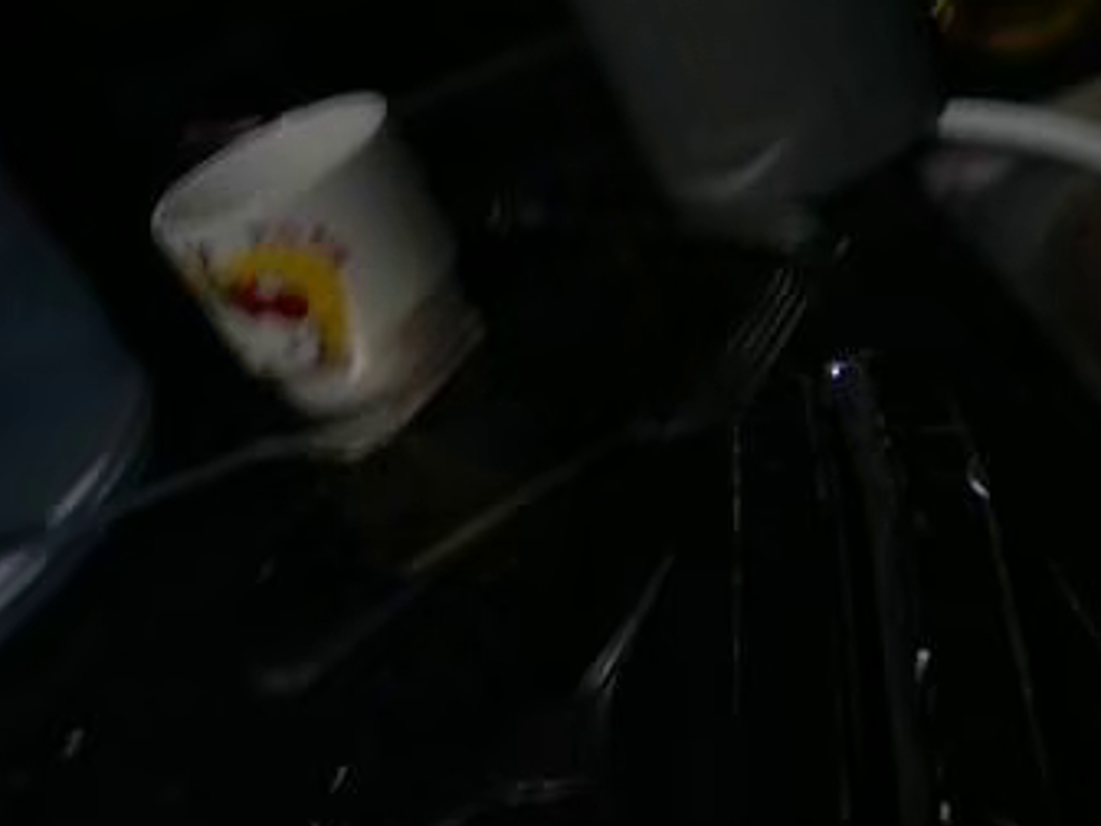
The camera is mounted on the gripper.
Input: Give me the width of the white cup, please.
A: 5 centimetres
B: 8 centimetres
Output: B: 8 centimetres
